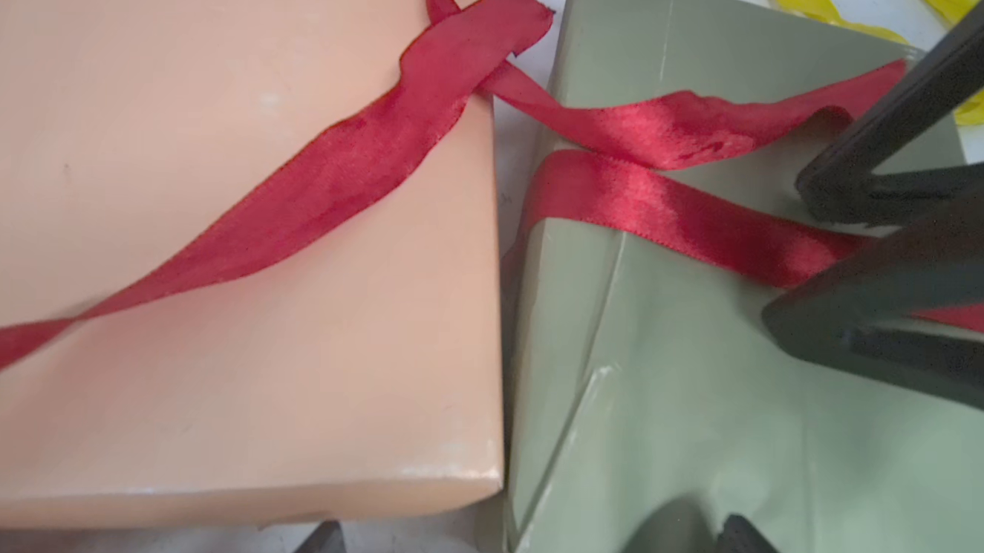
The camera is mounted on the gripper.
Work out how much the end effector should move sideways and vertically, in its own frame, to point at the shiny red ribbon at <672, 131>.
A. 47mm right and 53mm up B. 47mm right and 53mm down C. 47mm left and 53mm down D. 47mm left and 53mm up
A.

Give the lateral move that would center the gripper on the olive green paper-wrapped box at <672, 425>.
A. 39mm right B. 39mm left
A.

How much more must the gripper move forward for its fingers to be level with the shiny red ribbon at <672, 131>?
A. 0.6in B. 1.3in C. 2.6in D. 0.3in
C.

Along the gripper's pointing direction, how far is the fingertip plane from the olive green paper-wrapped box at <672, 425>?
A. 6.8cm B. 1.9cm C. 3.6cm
B.

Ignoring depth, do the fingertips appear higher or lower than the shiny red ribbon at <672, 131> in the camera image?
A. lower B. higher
A.

